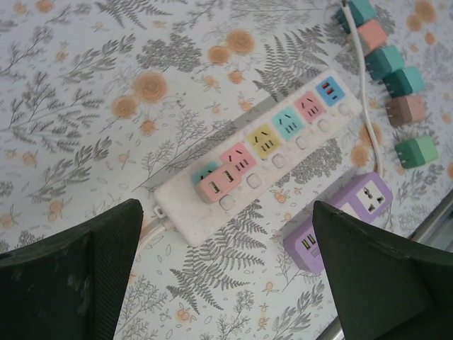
<question>In which horizontal direction in the image should the gripper be moved to increase its clearance from the white power strip?</question>
<answer>Left</answer>
<question>Is the white power strip to the left or right of the teal plug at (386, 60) in the image?</question>
<answer>Left</answer>
<question>Direction check: does moving the teal outlet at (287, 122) to the teal plug mean going left or right in the image?</question>
<answer>Right</answer>
<question>To put the white power strip at the teal plug, which way in the frame must it move? Answer with up or down.</question>
<answer>Up</answer>
